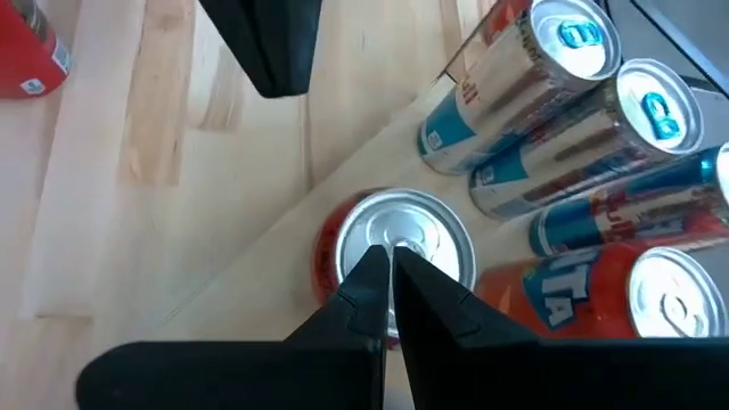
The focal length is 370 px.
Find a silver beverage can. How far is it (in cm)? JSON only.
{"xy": [553, 56], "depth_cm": 16.9}
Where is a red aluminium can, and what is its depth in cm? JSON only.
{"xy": [621, 290], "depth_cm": 16.2}
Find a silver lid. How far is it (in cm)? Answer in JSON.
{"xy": [401, 218], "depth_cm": 13.3}
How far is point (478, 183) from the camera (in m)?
0.279
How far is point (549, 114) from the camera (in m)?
0.203
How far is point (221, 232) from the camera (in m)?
0.280
